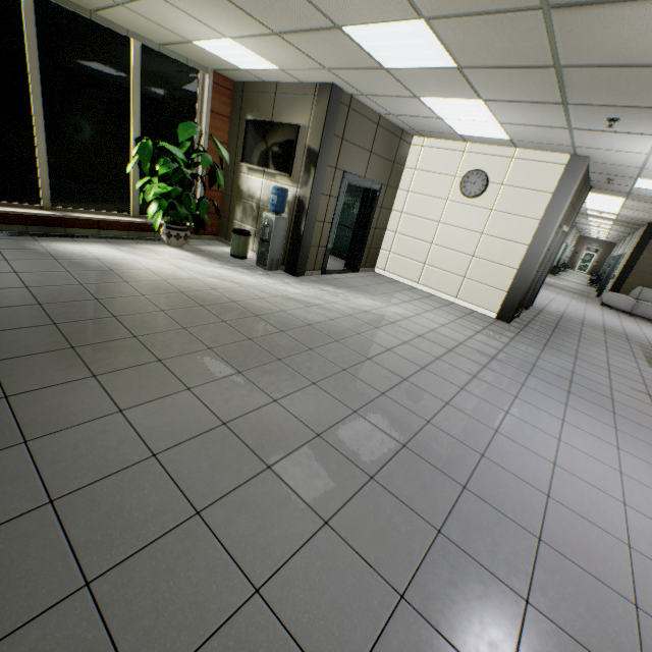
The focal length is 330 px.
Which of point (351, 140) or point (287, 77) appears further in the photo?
point (351, 140)

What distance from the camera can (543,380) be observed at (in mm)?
4555

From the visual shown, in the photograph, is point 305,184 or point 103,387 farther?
point 305,184

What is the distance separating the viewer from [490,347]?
530cm

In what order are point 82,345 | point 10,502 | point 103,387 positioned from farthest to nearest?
1. point 82,345
2. point 103,387
3. point 10,502

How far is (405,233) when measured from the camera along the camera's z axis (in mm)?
8156

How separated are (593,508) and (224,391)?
300 cm

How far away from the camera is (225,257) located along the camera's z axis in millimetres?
6676

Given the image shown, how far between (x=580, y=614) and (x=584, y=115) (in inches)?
205

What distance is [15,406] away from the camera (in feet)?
6.91

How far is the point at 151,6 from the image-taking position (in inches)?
162

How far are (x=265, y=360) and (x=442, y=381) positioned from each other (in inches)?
81.3

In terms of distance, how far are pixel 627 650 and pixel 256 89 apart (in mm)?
8346

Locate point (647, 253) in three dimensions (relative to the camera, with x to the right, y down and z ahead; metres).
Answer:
(12.01, -2.72, 12.18)

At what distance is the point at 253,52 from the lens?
482 centimetres

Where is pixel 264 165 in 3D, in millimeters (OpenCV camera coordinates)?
(-1213, -3159, 6418)

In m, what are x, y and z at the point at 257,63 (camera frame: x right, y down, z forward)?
(-1.11, -4.25, 5.28)

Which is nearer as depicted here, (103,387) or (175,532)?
(175,532)

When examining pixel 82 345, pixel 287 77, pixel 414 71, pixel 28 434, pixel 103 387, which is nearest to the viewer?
pixel 28 434

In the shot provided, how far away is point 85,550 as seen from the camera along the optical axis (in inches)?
58.1

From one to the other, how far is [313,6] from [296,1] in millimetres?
161

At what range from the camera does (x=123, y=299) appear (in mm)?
3877

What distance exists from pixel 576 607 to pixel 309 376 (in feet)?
7.73
